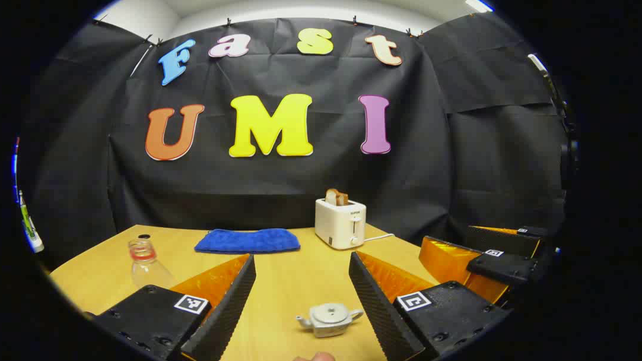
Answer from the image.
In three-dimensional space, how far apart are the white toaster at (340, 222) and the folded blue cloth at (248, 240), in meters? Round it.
Estimated: 0.31 meters.

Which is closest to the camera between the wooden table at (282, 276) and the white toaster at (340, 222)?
The wooden table.

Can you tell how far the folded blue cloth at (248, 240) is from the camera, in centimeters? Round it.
It's roughly 56 centimeters from the lens.

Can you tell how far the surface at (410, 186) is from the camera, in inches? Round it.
Around 29 inches.

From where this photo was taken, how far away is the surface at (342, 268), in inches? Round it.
The surface at (342, 268) sits about 18 inches away.

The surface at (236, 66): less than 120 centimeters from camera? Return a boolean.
True

